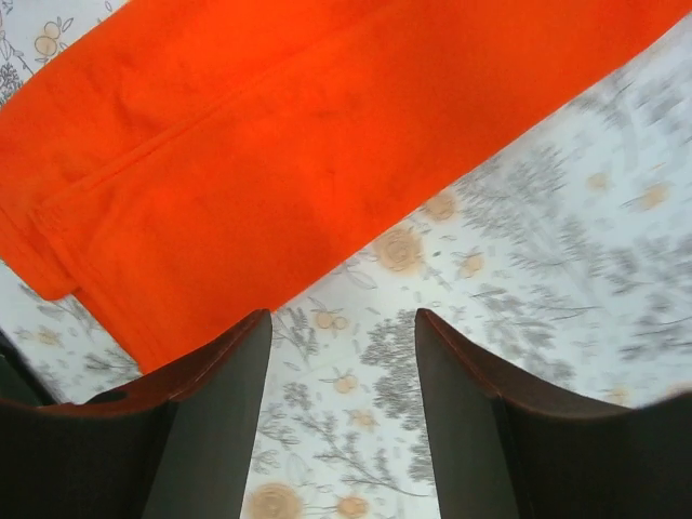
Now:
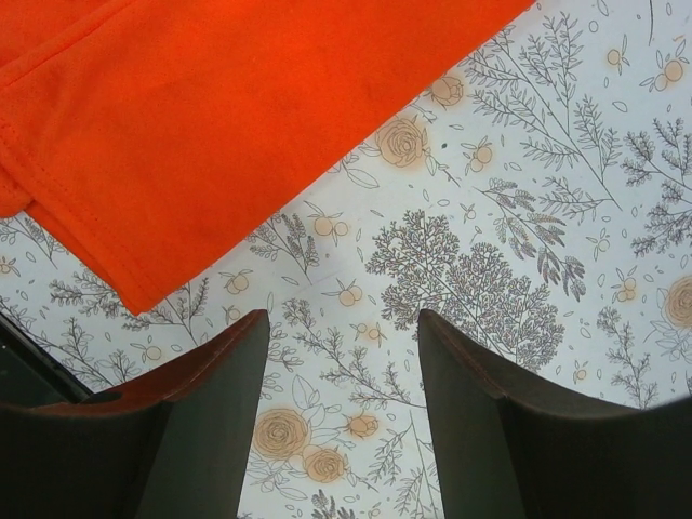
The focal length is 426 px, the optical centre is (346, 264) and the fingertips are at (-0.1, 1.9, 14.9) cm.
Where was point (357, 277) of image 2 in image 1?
[352, 367]
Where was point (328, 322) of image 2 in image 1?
[324, 406]
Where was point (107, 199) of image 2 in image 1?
[140, 289]
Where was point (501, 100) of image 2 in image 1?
[490, 215]
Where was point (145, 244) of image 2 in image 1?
[167, 327]
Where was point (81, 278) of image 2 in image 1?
[112, 353]
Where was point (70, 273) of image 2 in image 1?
[104, 347]
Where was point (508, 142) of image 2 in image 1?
[497, 252]
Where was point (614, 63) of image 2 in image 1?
[598, 186]
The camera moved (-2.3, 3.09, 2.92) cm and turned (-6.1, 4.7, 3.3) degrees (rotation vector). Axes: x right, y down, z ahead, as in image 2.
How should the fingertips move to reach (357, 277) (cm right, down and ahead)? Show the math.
Match in image 1: (352, 367)
Lens distortion: small
Corrected for the turn = (352, 367) rotated by (6.1, -4.7, -3.3) degrees = (322, 321)
Parallax in y = 321 - 277 = 44 px
Pixels from centre = 321 - 264 = 57 px
Depth = (focal length × move down - pixels from centre × move ahead) / parallax = (426 × 3.09 - 57 × 2.92) / 44 = (1316.34 - 166.44) / 44 = 1149.9 / 44 = 26.1 cm
Right of the camera = (x - centre x) × depth / focal length = (357 - 346) × 26.1 / 426 = 0.7 cm
Down from the camera = (y - centre y) × depth / focal length = (277 - 264) × 26.1 / 426 = 0.8 cm
From the fingertips = (right, down, depth) - fingertips = (0.7, 0.8, 26.1) - (-0.1, 1.9, 14.9) = (0.8, -1.1, 11.2) cm
Between the fingers? no
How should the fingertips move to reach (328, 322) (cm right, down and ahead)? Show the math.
Match in image 1: (324, 406)
Lens distortion: small
Corrected for the turn = (324, 406) rotated by (6.1, -4.7, -3.3) degrees = (297, 360)
Parallax in y = 360 - 322 = 38 px
Pixels from centre = 360 - 264 = 96 px
Depth = (focal length × move down - pixels from centre × move ahead) / parallax = (426 × 3.09 - 96 × 2.92) / 38 = (1316.34 - 280.32) / 38 = 1036.02 / 38 = 27.3 cm
Right of the camera = (x - centre x) × depth / focal length = (328 - 346) × 27.3 / 426 = -1.2 cm
Down from the camera = (y - centre y) × depth / focal length = (322 - 264) × 27.3 / 426 = 3.7 cm
From the fingertips = (right, down, depth) - fingertips = (-1.2, 3.7, 27.3) - (-0.1, 1.9, 14.9) = (-1.1, 1.8, 12.4) cm
Between the fingers? no
